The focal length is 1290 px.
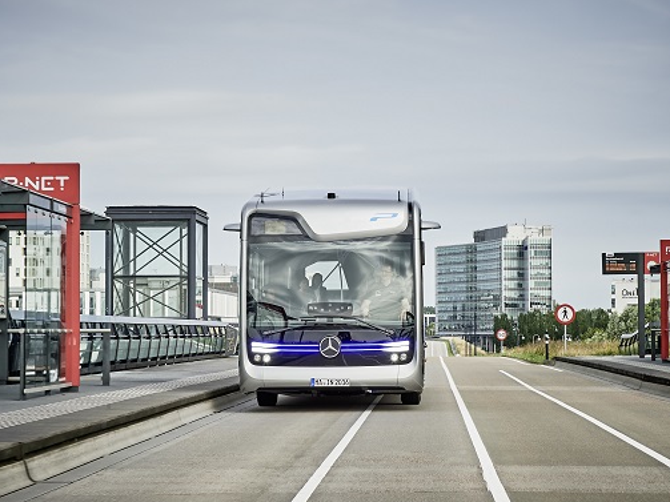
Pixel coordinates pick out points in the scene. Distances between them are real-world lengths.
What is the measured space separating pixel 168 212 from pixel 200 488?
35.3m

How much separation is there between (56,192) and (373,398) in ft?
25.5

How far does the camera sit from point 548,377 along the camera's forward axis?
3774cm

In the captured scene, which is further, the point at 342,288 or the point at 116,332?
the point at 116,332

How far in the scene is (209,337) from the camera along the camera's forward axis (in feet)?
169

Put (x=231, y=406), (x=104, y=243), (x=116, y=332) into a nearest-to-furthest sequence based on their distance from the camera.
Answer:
(x=231, y=406) < (x=116, y=332) < (x=104, y=243)

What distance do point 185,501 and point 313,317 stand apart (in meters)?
10.8

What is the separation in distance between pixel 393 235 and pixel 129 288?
26.5 m

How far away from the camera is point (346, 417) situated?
21.0 m

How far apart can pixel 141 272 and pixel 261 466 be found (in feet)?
112

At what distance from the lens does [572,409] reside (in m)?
22.5

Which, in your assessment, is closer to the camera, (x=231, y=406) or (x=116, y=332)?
(x=231, y=406)

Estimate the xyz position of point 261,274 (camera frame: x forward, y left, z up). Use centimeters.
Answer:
(2190, 124, -41)

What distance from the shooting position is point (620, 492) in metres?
11.3

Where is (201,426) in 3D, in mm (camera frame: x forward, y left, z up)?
(19118, 1970, -2600)

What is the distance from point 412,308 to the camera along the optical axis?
2160 cm

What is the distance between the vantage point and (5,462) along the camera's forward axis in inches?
475

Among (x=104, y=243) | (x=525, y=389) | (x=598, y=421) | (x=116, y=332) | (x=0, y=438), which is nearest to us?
(x=0, y=438)

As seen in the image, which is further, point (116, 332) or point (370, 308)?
point (116, 332)

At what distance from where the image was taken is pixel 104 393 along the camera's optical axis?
930 inches

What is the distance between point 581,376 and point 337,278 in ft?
63.5

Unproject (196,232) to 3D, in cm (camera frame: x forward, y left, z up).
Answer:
(4659, 499, 67)

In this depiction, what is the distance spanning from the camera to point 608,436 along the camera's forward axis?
1697 centimetres
